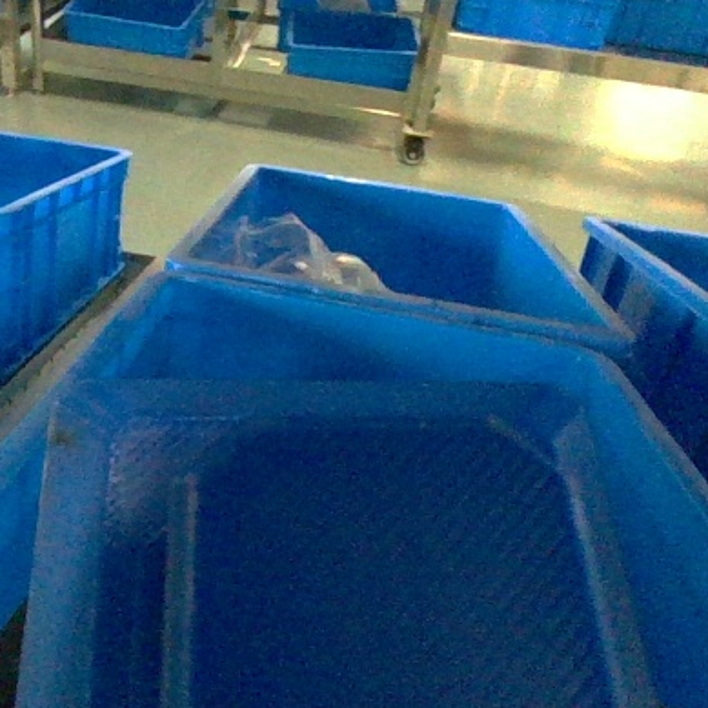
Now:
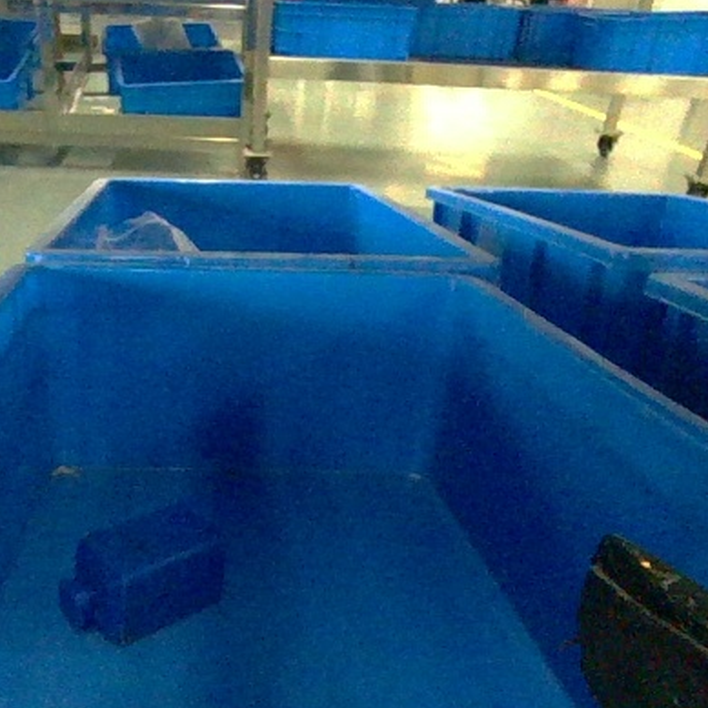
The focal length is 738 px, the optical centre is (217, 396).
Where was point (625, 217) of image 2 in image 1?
out of view
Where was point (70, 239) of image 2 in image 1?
[210, 240]
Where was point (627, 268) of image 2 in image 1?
out of view
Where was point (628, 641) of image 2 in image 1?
on the gripper
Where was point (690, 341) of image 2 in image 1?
out of view
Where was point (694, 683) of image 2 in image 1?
on the gripper
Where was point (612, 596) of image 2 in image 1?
on the gripper
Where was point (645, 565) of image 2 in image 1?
on the gripper
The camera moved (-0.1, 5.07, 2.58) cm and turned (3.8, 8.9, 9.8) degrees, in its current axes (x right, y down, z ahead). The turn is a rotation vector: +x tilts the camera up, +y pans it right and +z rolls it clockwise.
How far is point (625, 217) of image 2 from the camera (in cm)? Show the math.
Same point in image 1: out of view, so can't triangulate
Depth: about 97.9 cm
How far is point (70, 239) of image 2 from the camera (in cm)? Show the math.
Same point in image 1: (210, 240)
Lens distortion: small
Without the rotation = (210, 240) rotated by (-3.8, -8.9, -9.8) degrees = (73, 302)
Shift in y = 302 - 239 = 63 px
Pixels from centre = 302 - 396 = -94 px
Depth = (focal length * move down - pixels from centre * move ahead) / shift = (738 * 5.07 - (-94) * 2.58) / 63 = (3741.66 - (-242.52)) / 63 = 3984.18 / 63 = 63.2 cm
